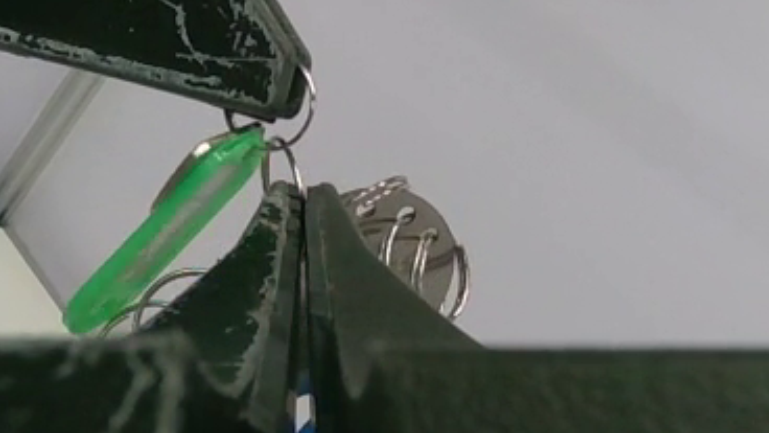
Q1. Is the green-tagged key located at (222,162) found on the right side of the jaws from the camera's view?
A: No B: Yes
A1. A

